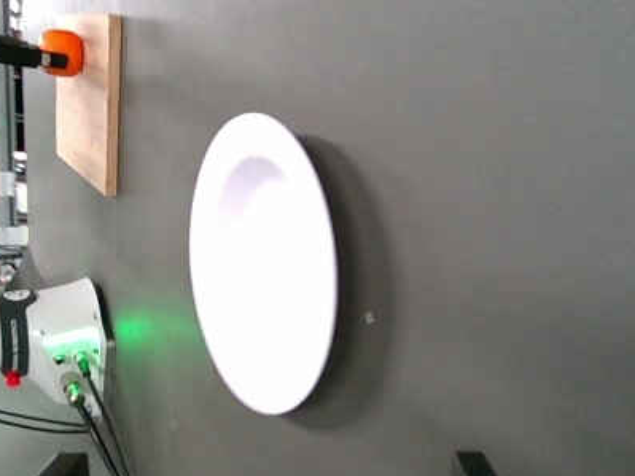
**Question:** Need depth of the plate near (263, 261) from the camera.
**Answer:** Depth: 483 mm.

**Question:** dist the point at (389, 333) to the plate near (263, 261)?
**Answer:** That's roughly 141 mm.

**Question:** Pick the nearer of the point at (344, 172) and the point at (3, 131).
**Answer:** Going with the point at (344, 172).

**Question:** Next, the distance between the point at (3, 131) and the point at (344, 172).
**Answer:** Roughly 1857 mm in a straight line.

